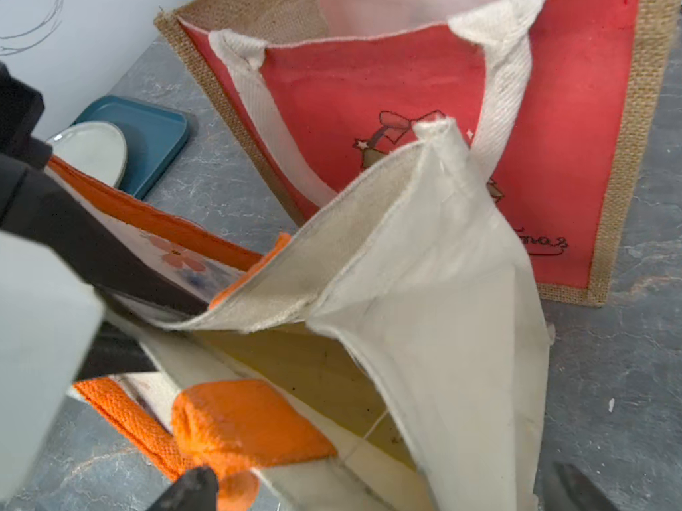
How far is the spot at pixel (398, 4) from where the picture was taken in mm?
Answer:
roughly 335 millimeters
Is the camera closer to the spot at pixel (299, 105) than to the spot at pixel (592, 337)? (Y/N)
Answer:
Y
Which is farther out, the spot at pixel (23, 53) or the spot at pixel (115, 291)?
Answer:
the spot at pixel (23, 53)
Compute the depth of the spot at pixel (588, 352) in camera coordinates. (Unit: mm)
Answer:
roughly 313 millimeters
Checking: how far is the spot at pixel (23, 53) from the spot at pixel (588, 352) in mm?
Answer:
roughly 822 millimeters
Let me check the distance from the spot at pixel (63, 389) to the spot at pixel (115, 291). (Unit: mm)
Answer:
roughly 82 millimeters
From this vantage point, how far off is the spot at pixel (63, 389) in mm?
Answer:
roughly 71 millimeters
